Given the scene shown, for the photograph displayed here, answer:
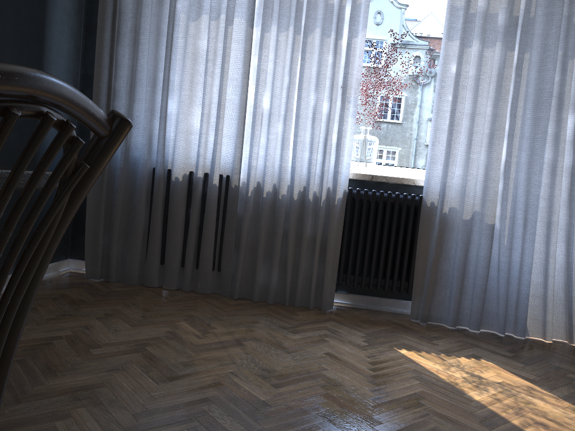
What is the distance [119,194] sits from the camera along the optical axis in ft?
10.0

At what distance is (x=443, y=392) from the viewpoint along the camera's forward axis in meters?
1.92

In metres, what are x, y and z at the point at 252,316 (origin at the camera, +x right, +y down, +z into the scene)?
(-0.19, 0.50, 2.68)

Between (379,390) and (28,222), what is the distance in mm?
1654

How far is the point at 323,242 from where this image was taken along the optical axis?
2.98m

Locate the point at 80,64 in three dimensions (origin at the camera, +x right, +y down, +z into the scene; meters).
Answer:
(-1.34, -1.03, 3.21)

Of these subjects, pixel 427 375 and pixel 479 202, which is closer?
pixel 427 375

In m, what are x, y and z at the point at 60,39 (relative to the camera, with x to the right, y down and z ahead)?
(-1.35, -1.10, 2.98)

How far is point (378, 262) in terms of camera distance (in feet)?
10.0

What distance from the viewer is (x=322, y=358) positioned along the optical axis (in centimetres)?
216

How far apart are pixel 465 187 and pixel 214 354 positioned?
1681 millimetres

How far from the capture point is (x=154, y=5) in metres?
2.95

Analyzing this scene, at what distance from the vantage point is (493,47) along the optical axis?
9.02ft

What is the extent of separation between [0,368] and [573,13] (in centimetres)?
309

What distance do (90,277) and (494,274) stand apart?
2453 mm

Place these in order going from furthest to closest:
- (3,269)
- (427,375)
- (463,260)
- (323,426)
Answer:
(463,260) → (427,375) → (323,426) → (3,269)

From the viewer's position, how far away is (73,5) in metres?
3.07

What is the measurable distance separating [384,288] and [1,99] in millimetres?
2769

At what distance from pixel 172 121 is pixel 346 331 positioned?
1623 mm

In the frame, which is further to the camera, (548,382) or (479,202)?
(479,202)

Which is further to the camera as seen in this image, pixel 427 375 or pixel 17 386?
pixel 427 375

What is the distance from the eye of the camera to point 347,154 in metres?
2.91

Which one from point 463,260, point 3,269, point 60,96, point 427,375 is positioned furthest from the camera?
point 463,260
